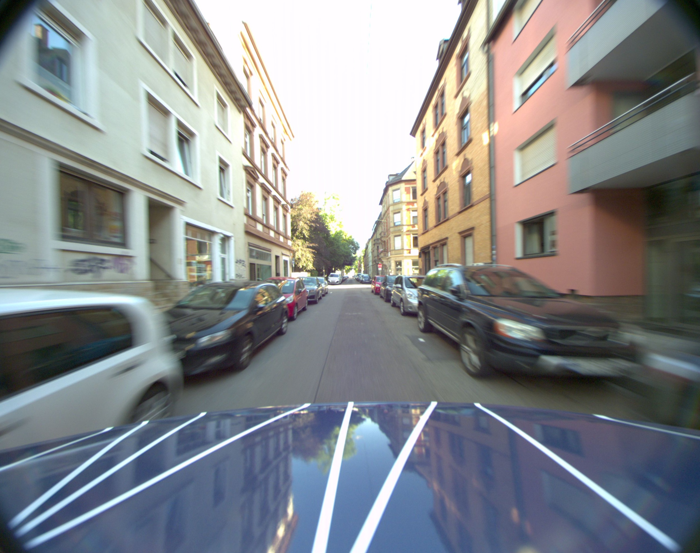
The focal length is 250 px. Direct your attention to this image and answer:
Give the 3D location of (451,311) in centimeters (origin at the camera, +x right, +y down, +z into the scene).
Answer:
(182, 58, 445)

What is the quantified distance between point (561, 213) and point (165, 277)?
12.3 metres

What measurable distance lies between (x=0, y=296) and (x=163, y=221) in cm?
454

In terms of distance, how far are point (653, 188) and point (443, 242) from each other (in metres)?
10.7

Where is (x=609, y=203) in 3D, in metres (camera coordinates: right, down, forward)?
(6.46, -1.89, 6.16)

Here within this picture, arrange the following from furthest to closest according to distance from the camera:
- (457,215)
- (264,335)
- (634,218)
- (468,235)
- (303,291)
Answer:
(457,215) > (468,235) > (303,291) > (634,218) > (264,335)

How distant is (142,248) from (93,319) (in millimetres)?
6105

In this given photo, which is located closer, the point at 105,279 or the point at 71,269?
the point at 71,269

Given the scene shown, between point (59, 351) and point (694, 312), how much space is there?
38.7 feet

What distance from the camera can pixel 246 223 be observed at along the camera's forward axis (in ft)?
44.6

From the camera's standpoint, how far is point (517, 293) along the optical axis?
4960mm

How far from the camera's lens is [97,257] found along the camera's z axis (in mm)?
5581

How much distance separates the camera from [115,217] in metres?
6.44

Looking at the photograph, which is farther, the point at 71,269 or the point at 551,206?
the point at 551,206

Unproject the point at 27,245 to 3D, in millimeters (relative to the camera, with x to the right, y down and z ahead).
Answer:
(-5792, -603, 4404)

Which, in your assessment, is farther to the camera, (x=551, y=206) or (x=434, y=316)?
(x=551, y=206)

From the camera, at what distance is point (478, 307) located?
4.01 meters

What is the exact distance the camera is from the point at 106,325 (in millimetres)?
2046

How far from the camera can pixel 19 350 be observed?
4.80 ft

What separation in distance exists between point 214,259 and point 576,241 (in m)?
12.7

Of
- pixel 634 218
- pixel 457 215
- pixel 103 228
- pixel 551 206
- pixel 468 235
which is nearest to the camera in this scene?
pixel 634 218

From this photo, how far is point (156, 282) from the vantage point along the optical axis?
8.04m

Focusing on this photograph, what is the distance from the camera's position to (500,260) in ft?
33.6
